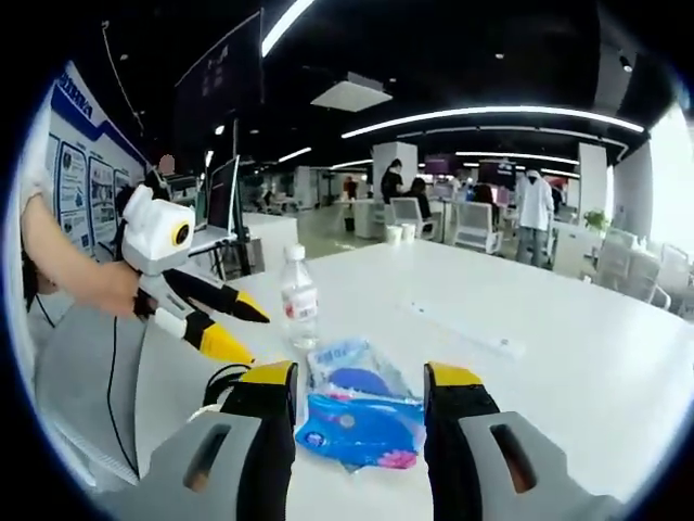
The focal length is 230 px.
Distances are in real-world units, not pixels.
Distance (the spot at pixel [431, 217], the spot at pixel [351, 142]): 3482 millimetres
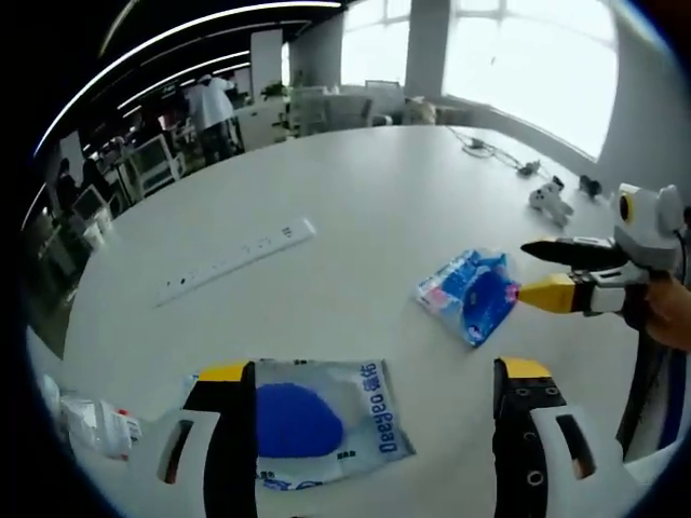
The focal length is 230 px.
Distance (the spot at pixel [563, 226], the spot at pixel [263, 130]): 2998 millimetres
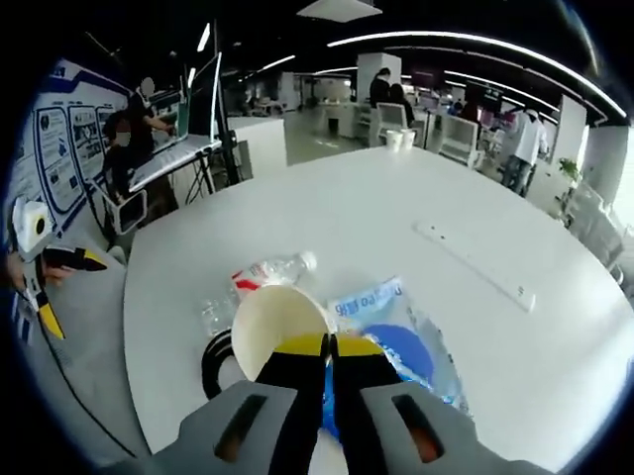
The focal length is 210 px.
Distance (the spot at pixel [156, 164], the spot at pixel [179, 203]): 1371 millimetres
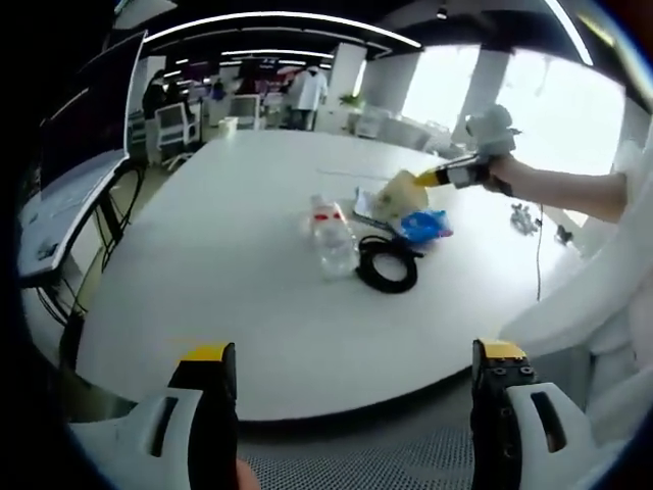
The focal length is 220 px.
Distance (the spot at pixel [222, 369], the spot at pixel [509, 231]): 874 millimetres
